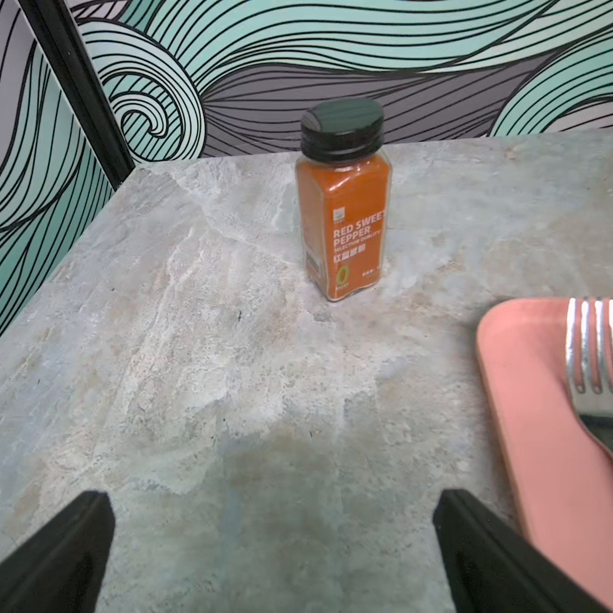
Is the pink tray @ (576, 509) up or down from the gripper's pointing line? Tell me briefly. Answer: Shift down.
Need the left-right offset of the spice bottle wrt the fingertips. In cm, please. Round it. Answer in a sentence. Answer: Measured sideways from the fingers, the position of the spice bottle is 3cm to the right.
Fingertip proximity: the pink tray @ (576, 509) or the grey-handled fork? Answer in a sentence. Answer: The hand is nearer to either the pink tray or the grey-handled fork, and that one is the pink tray.
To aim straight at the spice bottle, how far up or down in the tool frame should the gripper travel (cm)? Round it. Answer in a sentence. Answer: The gripper-frame vertical offset from the gripper line to the spice bottle comes out to 7cm up.
